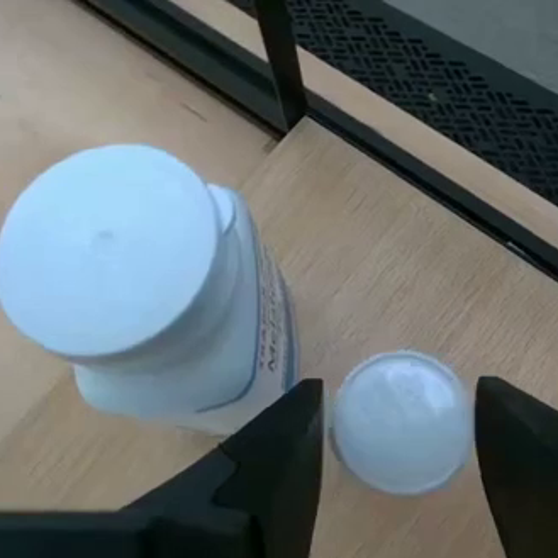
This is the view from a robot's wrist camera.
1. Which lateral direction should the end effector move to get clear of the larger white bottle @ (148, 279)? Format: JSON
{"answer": "right"}
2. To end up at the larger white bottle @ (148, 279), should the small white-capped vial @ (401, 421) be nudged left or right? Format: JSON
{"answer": "left"}
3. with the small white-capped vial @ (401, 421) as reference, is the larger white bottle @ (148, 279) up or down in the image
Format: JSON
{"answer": "up"}
